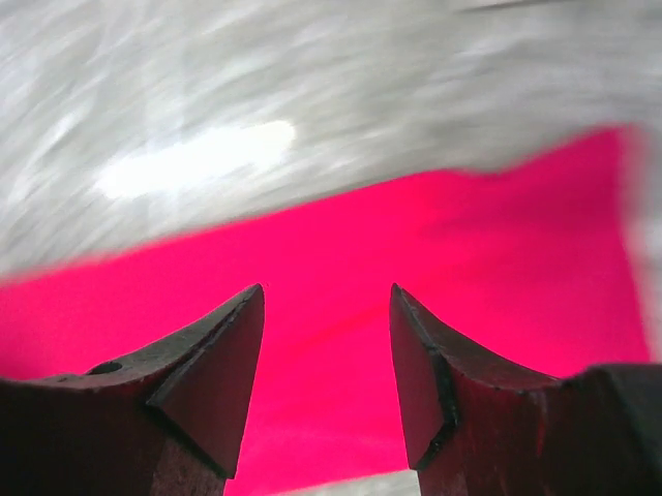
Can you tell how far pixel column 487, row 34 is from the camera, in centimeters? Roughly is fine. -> 21 cm
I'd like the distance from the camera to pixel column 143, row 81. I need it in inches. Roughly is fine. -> 10 in
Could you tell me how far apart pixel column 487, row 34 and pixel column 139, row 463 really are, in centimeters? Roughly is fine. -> 24 cm
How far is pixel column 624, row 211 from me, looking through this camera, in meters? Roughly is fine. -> 0.23 m
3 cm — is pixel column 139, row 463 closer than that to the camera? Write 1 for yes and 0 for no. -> 0
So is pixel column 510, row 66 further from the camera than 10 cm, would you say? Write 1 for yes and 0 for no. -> 1
